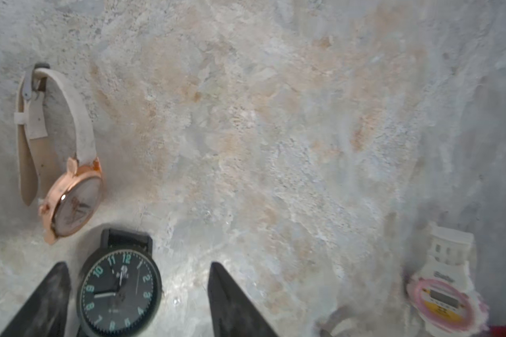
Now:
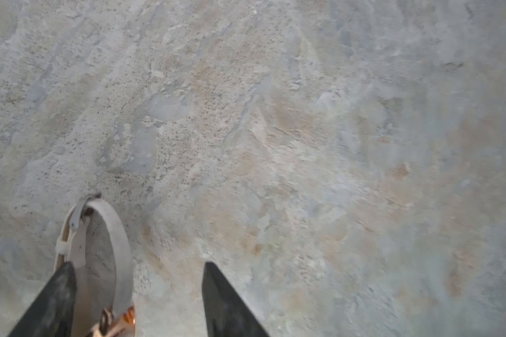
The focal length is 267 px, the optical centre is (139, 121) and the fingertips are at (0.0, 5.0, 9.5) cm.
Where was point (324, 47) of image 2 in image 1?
out of view
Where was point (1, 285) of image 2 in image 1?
out of view
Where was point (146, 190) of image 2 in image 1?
[94, 31]
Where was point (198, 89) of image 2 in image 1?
out of view
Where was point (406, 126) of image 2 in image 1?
[332, 4]
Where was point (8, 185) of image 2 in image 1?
out of view
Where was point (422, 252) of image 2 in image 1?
[336, 113]
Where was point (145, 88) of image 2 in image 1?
out of view
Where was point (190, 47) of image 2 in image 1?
out of view
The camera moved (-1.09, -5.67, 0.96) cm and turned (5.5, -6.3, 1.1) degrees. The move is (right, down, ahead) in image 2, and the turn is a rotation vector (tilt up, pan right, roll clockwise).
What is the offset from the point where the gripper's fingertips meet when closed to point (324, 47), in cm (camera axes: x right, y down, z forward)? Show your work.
Same point in image 1: out of view, so can't triangulate
Depth by eye ≈ 14.1 cm
Right of the camera ≈ 9.8 cm
Down from the camera ≈ -3.7 cm
Offset = (right, down, depth) - fingertips = (9.8, -3.7, 14.1) - (0.0, 5.0, 9.5) = (9.8, -8.7, 4.6) cm
Between the fingers? no
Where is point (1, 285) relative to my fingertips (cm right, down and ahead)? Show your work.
Same point in image 1: out of view, so can't triangulate
Depth by eye ≈ 11.0 cm
Right of the camera ≈ -5.7 cm
Down from the camera ≈ 6.3 cm
Offset = (right, down, depth) - fingertips = (-5.7, 6.3, 11.0) - (0.0, 5.0, 9.5) = (-5.7, 1.3, 1.5) cm
Between the fingers? no
